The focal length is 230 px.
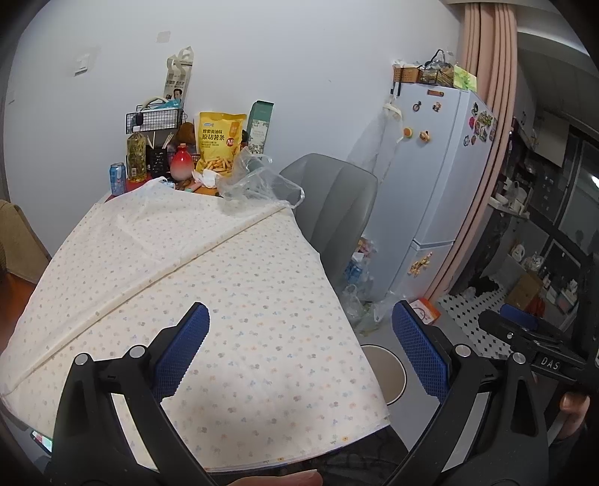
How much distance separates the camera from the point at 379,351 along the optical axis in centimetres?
70.9

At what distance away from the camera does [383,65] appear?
102.2 centimetres

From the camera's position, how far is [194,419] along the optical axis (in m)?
0.197

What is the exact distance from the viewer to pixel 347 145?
125.7 centimetres

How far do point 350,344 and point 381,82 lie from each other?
1.395 m

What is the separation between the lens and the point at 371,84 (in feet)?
3.528

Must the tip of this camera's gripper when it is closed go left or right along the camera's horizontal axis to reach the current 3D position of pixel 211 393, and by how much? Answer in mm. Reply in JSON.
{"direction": "left", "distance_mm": 115}

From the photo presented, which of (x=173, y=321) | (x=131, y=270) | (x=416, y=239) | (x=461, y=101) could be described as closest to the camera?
(x=173, y=321)

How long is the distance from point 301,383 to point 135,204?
609 mm

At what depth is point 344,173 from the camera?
92.7cm

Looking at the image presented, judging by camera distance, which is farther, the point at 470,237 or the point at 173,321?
the point at 470,237

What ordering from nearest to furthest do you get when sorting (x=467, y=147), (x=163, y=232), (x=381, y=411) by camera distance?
(x=381, y=411), (x=163, y=232), (x=467, y=147)

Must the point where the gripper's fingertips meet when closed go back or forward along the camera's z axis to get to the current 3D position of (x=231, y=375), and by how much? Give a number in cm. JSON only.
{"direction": "forward", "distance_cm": 13.7}

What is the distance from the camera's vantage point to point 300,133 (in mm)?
1134

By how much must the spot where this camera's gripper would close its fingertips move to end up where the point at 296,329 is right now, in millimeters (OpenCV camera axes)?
(-5, 115, 233)

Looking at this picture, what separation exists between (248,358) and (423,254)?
1.159 meters

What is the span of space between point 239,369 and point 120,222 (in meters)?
0.503

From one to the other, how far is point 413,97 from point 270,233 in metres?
1.111

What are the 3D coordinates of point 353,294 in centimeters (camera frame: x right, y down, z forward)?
(29.1, 29.8, 119.5)

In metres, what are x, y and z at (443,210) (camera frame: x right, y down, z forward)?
(0.748, -0.152, 1.017)

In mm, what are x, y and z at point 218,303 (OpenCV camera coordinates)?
(-142, 111, 375)

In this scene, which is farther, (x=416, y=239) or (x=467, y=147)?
(x=416, y=239)

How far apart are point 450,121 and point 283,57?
87.5 centimetres

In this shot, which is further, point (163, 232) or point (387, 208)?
point (387, 208)

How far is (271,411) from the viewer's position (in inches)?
9.20

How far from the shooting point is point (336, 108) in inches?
43.90

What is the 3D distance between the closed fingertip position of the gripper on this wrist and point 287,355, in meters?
0.234
